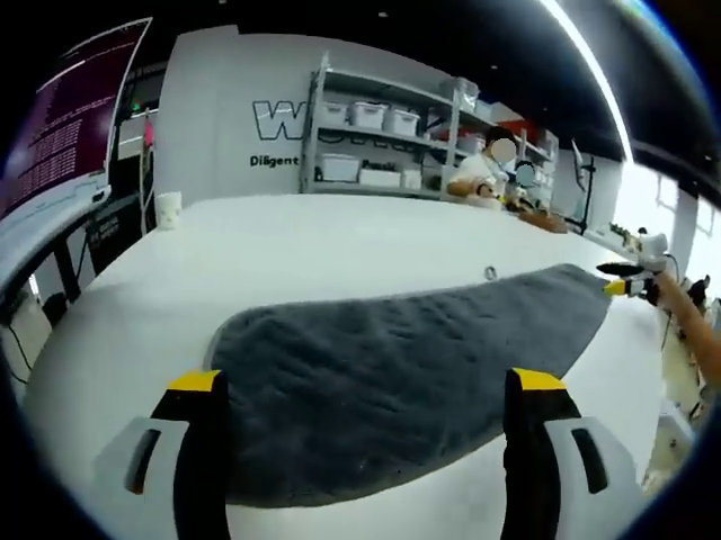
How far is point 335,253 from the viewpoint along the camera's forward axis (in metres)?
0.374

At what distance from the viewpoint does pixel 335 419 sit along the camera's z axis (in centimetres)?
11.6

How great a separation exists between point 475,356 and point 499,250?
42.1 centimetres

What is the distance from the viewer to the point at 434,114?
8.717ft

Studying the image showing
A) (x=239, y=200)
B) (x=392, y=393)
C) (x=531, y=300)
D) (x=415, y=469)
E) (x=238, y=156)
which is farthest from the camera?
(x=238, y=156)

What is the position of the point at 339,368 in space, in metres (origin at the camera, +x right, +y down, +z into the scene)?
(-0.017, 0.067, 0.152)

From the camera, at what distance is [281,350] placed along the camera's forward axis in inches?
6.22

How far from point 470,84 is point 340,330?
3.272 m

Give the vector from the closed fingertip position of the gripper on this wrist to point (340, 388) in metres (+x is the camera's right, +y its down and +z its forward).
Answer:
(-0.013, 0.024, 0.013)

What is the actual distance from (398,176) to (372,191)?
0.386 metres

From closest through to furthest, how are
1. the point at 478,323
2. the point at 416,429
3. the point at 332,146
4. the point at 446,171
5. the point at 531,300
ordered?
the point at 416,429 → the point at 478,323 → the point at 531,300 → the point at 446,171 → the point at 332,146

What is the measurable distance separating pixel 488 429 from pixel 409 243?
0.381m

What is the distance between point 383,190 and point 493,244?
2015mm

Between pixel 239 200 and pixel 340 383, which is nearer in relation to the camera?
pixel 340 383

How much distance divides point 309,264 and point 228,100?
2.589m

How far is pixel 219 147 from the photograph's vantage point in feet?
6.214

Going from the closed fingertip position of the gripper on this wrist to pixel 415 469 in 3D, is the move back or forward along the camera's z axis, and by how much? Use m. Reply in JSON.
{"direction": "back", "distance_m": 0.035}

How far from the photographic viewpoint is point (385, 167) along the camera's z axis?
2.797m

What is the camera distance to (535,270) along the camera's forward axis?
1.284ft

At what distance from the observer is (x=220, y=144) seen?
1884 millimetres

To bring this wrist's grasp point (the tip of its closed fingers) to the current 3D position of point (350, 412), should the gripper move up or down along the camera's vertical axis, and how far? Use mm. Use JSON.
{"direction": "down", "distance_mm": 33}

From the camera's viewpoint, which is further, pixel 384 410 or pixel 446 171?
pixel 446 171

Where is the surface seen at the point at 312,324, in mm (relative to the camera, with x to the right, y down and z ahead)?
(-43, 45, 191)

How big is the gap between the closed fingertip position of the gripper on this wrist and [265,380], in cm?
6.5

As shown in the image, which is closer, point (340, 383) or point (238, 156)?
point (340, 383)

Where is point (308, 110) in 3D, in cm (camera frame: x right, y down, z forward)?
(-62.5, -174.3, 213.9)

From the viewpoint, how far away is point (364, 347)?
0.570ft
